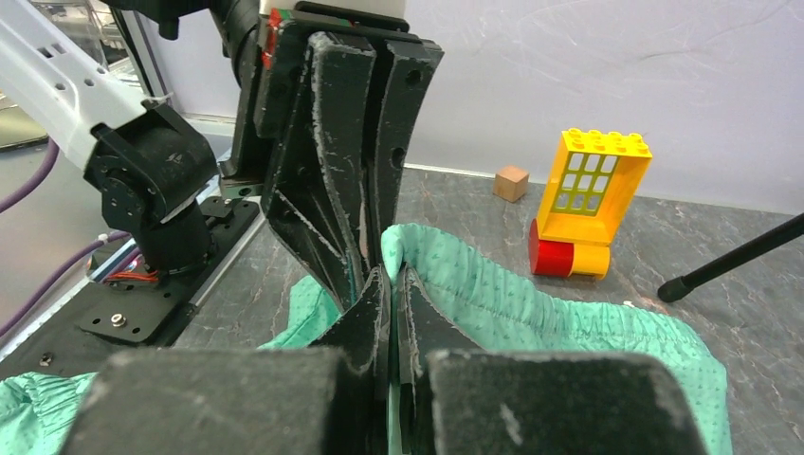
1. How wide is the wooden cube, so I know how far to open the claw (cm)?
Roughly 4.1 centimetres.
2. What's the range from the camera to the wooden cube (cm)?
Its depth is about 48.4 centimetres.
3. For this image, determine the depth of the yellow block at (593, 256). [cm]
Maybe 37.3 centimetres.
